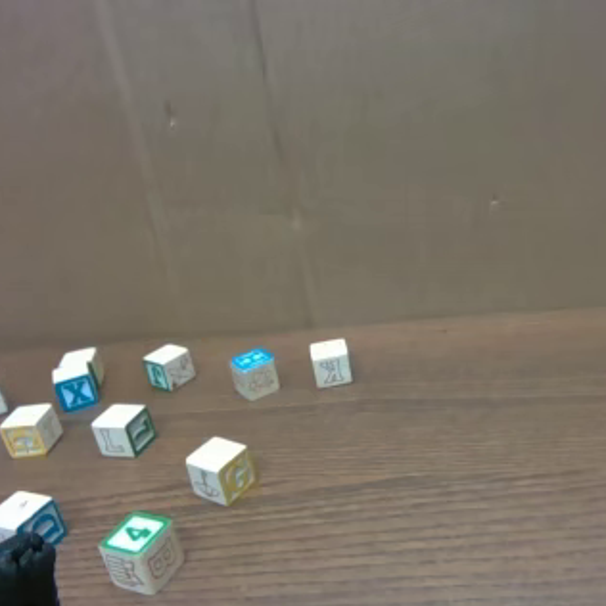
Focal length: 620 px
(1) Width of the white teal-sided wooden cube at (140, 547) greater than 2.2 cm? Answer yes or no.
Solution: yes
